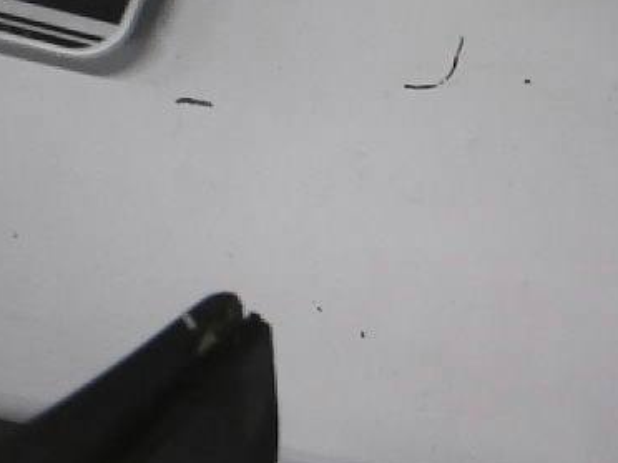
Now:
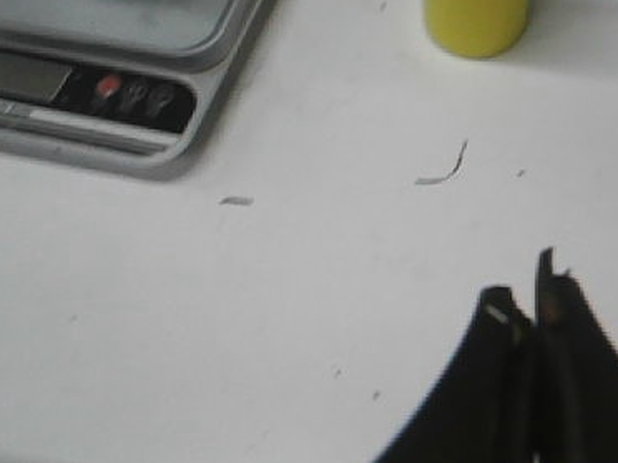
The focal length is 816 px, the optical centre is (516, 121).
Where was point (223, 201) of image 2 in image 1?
[179, 101]
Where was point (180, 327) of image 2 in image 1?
[132, 258]
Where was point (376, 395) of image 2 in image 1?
[359, 342]
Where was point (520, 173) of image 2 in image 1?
[526, 80]
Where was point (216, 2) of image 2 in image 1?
out of view
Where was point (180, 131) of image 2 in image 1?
[116, 20]
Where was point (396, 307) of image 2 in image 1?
[381, 240]
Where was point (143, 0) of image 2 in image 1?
out of view
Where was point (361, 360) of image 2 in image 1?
[342, 302]
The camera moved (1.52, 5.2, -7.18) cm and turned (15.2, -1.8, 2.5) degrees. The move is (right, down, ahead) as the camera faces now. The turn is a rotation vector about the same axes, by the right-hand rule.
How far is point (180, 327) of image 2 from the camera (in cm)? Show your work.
Same point in image 1: (132, 258)
Lens distortion: small
Without the rotation = (132, 258) rotated by (-15.2, 1.8, -2.5) degrees = (143, 511)
Shift in y = 511 - 327 = 184 px
Pixels from centre = 511 - 121 = 390 px
Depth = (focal length * move down - pixels from centre * move ahead) / shift = (816 * 5.2 - 390 * (-7.18)) / 184 = (4243.2 - (-2800.2)) / 184 = 7043.4 / 184 = 38.3 cm
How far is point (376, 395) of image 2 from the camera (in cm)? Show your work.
Same point in image 1: (359, 342)
Lens distortion: small
Without the rotation = (359, 342) rotated by (-15.2, 1.8, -2.5) degrees = (384, 604)
Shift in y = 604 - 395 = 209 px
Pixels from centre = 604 - 121 = 483 px
Depth = (focal length * move down - pixels from centre * move ahead) / shift = (816 * 5.2 - 483 * (-7.18)) / 209 = (4243.2 - (-3467.94)) / 209 = 7711.14 / 209 = 36.9 cm
